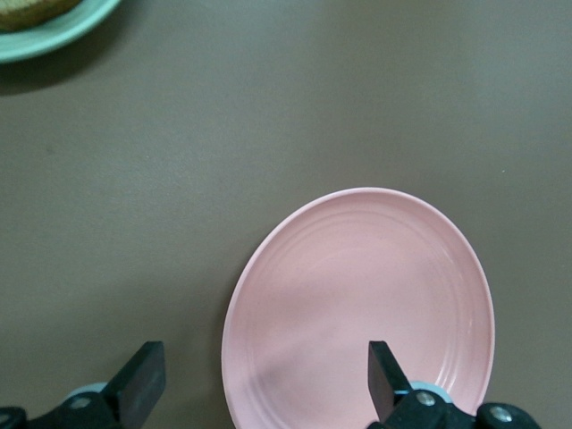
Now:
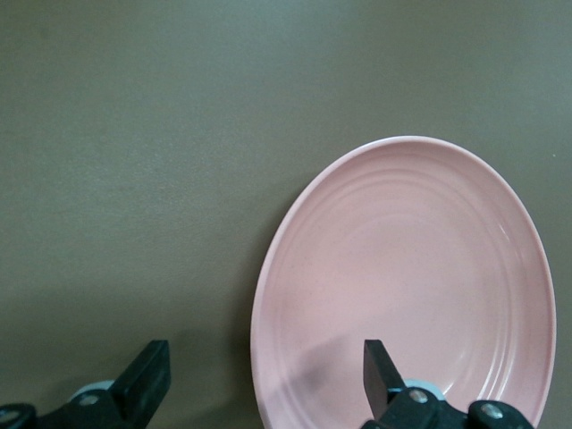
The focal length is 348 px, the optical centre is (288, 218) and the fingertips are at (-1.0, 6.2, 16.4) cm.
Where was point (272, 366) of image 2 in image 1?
[241, 365]
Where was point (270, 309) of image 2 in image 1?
[240, 322]
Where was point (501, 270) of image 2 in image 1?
[448, 284]
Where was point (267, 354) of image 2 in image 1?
[237, 355]
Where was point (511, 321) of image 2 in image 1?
[459, 327]
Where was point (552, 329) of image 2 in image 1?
[491, 334]
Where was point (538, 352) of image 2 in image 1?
[480, 353]
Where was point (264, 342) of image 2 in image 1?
[234, 345]
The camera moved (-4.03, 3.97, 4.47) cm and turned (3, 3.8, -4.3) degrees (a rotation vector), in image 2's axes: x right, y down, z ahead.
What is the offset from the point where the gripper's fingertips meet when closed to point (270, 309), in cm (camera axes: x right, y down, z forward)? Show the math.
Match in image 1: (240, 322)
Lens distortion: small
Corrected for the turn = (240, 322) rotated by (-3, -3.8, 4.3) degrees = (207, 339)
Parallax in x = 207 - 270 = -63 px
Pixels from centre = 207 - 288 = -81 px
Depth = (focal length * move right - pixels from centre * move ahead) / parallax = (348 * (-4.03) - (-81) * 4.47) / (-63) = (-1402.44 - (-362.07)) / (-63) = -1040.37 / (-63) = 16.5 cm
Right of the camera = (x - centre x) * depth / focal length = (270 - 288) * 16.5 / 348 = -0.9 cm
Down from the camera = (y - centre y) * depth / focal length = (309 - 218) * 16.5 / 348 = 4.3 cm
From the fingertips = (right, down, depth) - fingertips = (-0.9, 4.3, 16.5) - (-1.0, 6.2, 16.4) = (0.1, -1.9, 0.1) cm
Between the fingers? no
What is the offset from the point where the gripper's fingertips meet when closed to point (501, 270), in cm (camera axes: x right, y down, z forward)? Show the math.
Match in image 1: (448, 284)
Lens distortion: small
Corrected for the turn = (448, 284) rotated by (-3, -3.8, 4.3) degrees = (417, 312)
Parallax in x = 417 - 501 = -84 px
Pixels from centre = 417 - 288 = 129 px
Depth = (focal length * move right - pixels from centre * move ahead) / parallax = (348 * (-4.03) - 129 * 4.47) / (-84) = (-1402.44 - 576.63) / (-84) = -1979.07 / (-84) = 23.6 cm
Right of the camera ~ 14.6 cm
Down from the camera ~ 3.6 cm
From the fingertips = (right, down, depth) - fingertips = (14.6, 3.6, 23.6) - (-1.0, 6.2, 16.4) = (15.6, -2.6, 7.2) cm
Between the fingers? no
